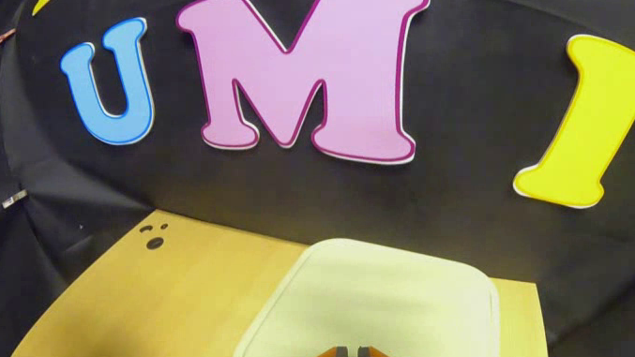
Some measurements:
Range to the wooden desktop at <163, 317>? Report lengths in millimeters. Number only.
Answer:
502
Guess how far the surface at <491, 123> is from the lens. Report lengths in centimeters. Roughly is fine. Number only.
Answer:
32
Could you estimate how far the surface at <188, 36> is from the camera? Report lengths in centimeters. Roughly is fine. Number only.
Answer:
38
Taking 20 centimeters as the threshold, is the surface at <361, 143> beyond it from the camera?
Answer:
yes
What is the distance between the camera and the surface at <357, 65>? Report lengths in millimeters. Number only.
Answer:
342
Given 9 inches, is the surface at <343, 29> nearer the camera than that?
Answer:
no
